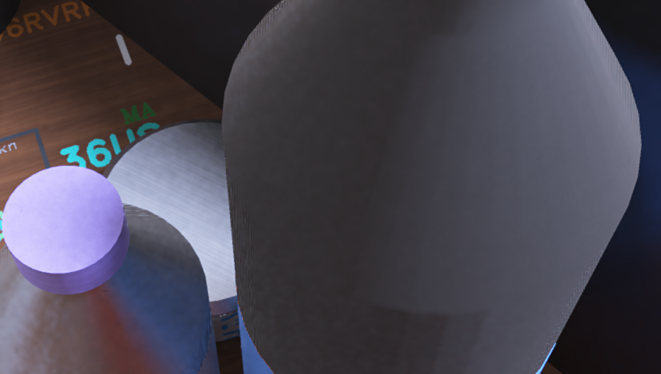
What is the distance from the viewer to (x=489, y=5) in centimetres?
19.9

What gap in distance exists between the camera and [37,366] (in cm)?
33.2

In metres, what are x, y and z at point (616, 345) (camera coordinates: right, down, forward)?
(0.100, 0.056, 0.431)

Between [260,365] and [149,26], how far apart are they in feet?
0.783

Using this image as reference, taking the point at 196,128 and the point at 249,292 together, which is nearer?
the point at 249,292

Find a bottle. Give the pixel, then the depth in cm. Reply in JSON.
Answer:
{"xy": [98, 284], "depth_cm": 31.1}

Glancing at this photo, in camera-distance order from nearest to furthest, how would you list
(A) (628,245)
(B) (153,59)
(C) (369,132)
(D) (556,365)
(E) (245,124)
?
(C) (369,132) < (E) (245,124) < (A) (628,245) < (D) (556,365) < (B) (153,59)

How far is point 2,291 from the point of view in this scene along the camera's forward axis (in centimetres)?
33.3

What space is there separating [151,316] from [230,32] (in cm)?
16.7

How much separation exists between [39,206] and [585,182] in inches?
5.58

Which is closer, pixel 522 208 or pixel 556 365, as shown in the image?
pixel 522 208

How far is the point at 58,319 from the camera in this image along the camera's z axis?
12.63 inches

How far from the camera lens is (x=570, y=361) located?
466mm

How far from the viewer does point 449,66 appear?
0.208 m

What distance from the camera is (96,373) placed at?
13.03 inches

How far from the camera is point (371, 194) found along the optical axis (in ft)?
0.740

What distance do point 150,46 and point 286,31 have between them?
0.309m

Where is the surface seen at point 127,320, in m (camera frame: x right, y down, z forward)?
(-0.054, 0.035, 0.327)
